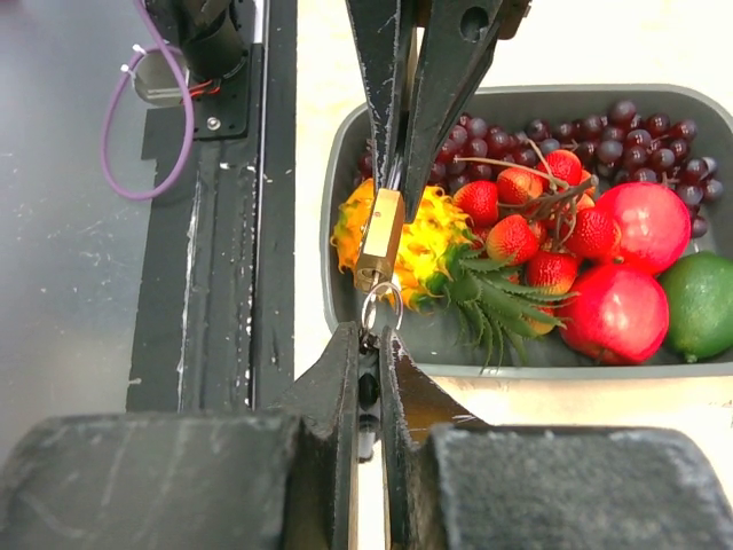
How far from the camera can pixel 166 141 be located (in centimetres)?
48.5

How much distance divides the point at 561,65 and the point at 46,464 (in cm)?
56.1

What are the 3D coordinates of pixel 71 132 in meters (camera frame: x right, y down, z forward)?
(-0.342, -0.168, 0.500)

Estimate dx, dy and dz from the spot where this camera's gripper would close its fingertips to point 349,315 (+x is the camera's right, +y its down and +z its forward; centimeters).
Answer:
(-2.1, 1.1, 23.8)

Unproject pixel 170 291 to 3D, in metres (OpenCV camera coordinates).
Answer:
(-0.197, 0.009, 0.430)

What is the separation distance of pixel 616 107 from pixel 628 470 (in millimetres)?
447

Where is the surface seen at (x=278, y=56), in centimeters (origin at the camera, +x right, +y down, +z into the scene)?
(-11.3, -26.3, 52.3)

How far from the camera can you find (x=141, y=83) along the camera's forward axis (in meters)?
0.513

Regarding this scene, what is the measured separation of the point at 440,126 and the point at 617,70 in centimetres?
43.6

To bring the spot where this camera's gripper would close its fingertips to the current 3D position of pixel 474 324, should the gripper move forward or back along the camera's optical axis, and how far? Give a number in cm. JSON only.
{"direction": "forward", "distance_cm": 19.2}

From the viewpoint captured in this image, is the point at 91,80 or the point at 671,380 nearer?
the point at 671,380

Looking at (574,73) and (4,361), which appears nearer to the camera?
(4,361)

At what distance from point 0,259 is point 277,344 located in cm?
30.7

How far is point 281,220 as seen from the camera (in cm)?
45.4

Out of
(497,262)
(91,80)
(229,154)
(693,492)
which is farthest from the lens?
(91,80)

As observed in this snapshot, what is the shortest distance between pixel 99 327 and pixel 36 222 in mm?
146

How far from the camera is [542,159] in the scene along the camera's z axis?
0.378 meters

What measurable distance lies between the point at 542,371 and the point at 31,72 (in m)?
0.653

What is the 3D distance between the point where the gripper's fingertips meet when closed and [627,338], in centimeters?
24.7

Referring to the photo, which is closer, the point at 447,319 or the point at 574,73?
the point at 447,319

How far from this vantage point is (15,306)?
17.22 inches

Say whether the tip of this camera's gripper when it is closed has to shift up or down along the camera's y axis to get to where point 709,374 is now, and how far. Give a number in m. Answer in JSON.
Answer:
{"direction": "down", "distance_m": 0.048}

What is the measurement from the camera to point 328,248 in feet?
1.211

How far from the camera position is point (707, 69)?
1.530 ft

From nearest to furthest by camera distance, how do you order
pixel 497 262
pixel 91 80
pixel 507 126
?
1. pixel 497 262
2. pixel 507 126
3. pixel 91 80

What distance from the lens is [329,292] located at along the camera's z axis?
357mm

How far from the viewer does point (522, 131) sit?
17.15 inches
